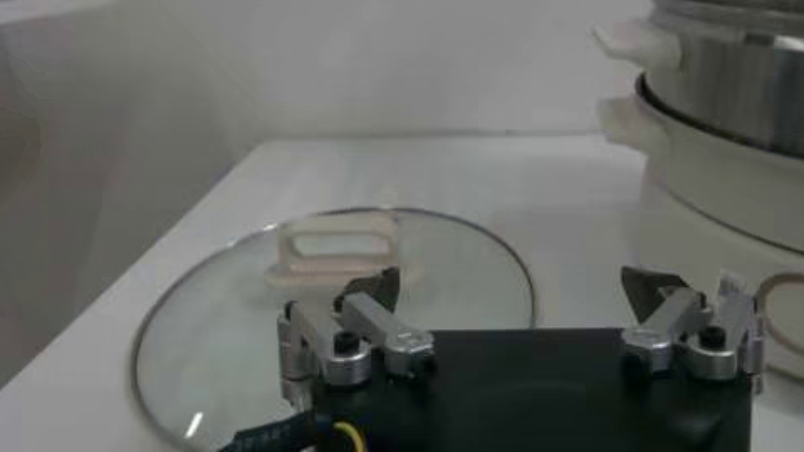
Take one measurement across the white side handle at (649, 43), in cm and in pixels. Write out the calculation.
Actual span ≈ 5.0 cm
Edge pixels: (598, 43), (678, 43)
Span in the image = 678 − 598 = 80 px
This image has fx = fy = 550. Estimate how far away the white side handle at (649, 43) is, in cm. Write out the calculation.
Distance = focal length × actual span ÷ span in the image = 550 × 5.0 ÷ 80 = 34.4 cm
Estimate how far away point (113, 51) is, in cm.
70.7
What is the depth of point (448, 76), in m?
0.721
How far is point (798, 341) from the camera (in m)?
0.315
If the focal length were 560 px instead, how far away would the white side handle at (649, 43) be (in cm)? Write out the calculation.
Distance = focal length × actual span ÷ span in the image = 560 × 5.0 ÷ 80 = 35.0 cm
